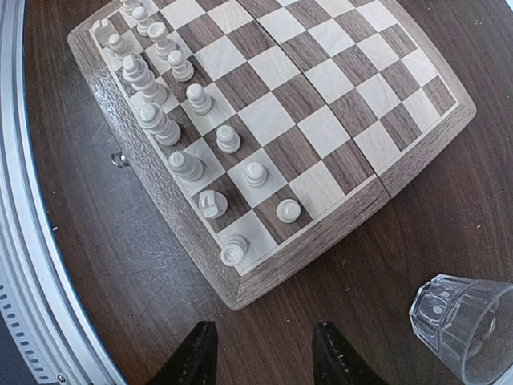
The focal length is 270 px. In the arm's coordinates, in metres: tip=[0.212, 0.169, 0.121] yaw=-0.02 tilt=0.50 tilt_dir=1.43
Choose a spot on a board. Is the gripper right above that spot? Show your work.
Board: pixel (339, 96)
Going straight down, the gripper lands at: (256, 281)
Offset right in the picture ≈ 0.064 m
Offset up in the picture ≈ 0.131 m
Picture right, in the arm's axes = (cos(yaw), sin(yaw)) = (cos(-0.02), sin(-0.02)) = (1.000, -0.020)
Picture up, in the arm's axes = (-sin(yaw), cos(yaw)) = (0.020, 1.000)
Move = offset right * picture right + offset up * picture up = 0.064 * (1.000, -0.020) + 0.131 * (0.020, 1.000) = (0.067, 0.130) m
Goal = tip + move = (0.212, 0.169) + (0.067, 0.130) = (0.279, 0.299) m
Distance to move = sqrt(0.067^2 + 0.130^2) = 0.146 m
Lined up (within 0.02 m)? 0.146 >= 0.02, so no
